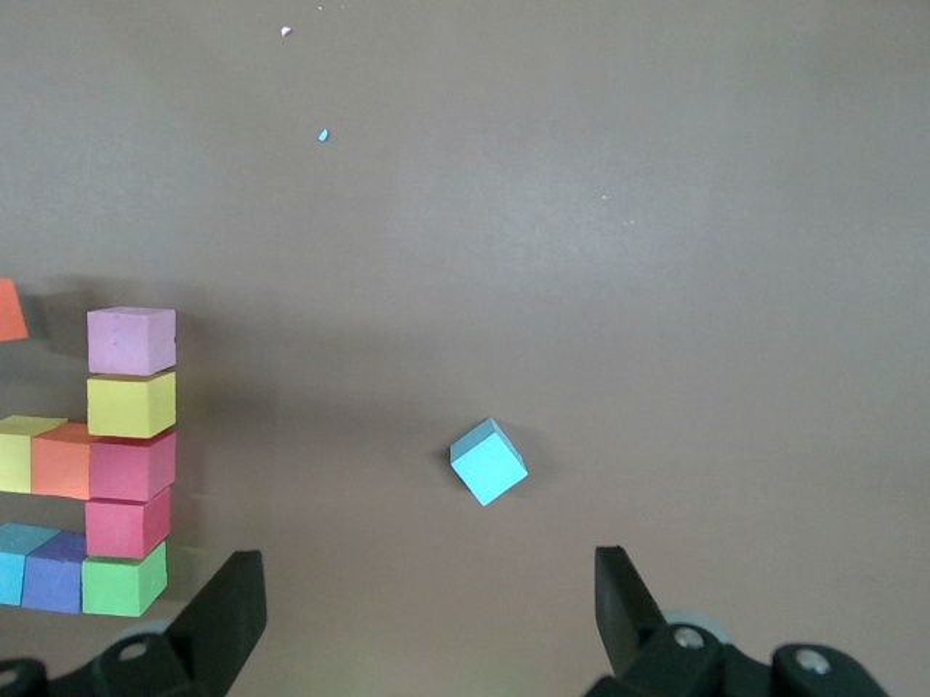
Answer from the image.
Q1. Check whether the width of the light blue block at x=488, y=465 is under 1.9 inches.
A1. No.

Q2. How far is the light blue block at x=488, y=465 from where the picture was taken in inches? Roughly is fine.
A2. 23 inches, roughly.

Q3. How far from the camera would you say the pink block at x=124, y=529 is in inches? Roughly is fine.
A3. 23 inches from the camera.

